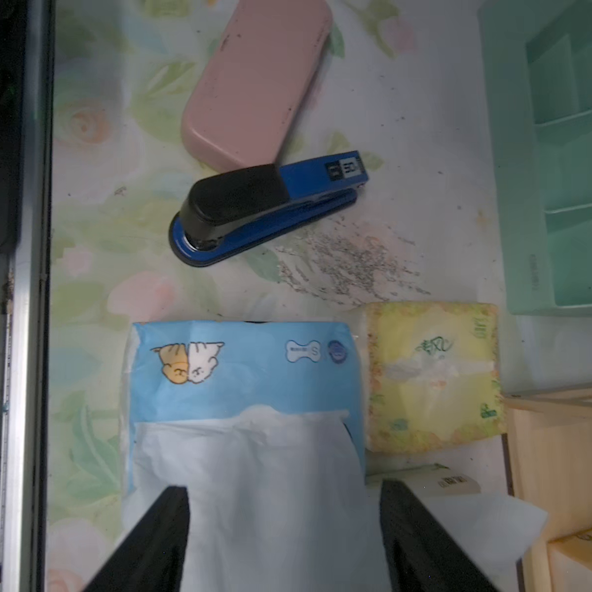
Question: Suppose the left side of the image were blacked out. Would the blue pack be hidden?
Answer: Yes.

Question: Would turning the camera right swing it away from or toward the yellow tissue box at column 430, row 342?
Answer: Toward.

